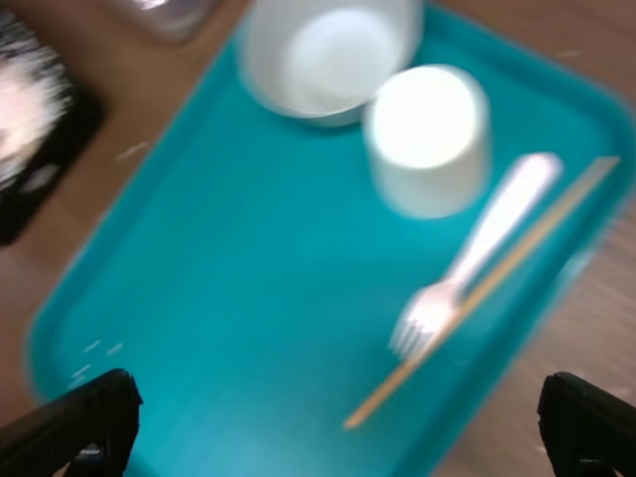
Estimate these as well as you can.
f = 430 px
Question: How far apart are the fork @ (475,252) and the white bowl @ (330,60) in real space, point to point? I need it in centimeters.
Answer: 17.9cm

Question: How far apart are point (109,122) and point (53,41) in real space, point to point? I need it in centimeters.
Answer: 11.8cm

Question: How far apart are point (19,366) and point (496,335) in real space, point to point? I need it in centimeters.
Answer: 38.7cm

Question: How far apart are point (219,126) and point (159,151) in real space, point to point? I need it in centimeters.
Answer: 5.2cm

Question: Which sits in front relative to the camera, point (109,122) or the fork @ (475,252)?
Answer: the fork @ (475,252)

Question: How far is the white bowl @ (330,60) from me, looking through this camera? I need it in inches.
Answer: 12.8in

